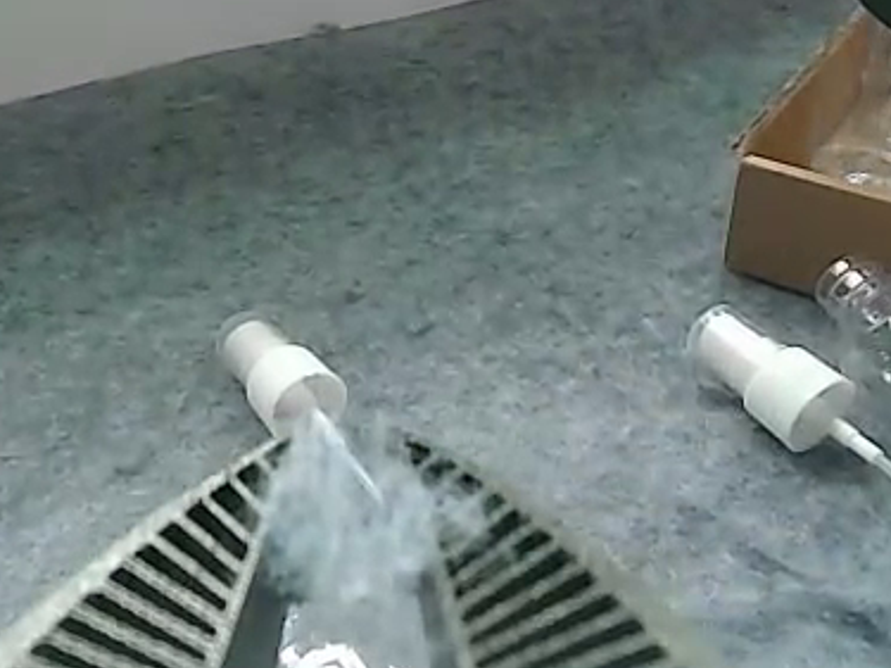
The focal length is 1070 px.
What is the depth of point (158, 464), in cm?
28.6
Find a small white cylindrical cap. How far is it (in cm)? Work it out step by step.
Location: (286, 381)
Edges: (250, 403), (305, 347)
Apparent span = √((305 − 250)² + (403 − 347)²) = 78 px
Physical span ≈ 2.1 cm
Distance = focal length × physical span / apparent span = 1070 × 2.1 / 78 = 28.8 cm
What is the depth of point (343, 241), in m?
0.364
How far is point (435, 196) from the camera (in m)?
0.384
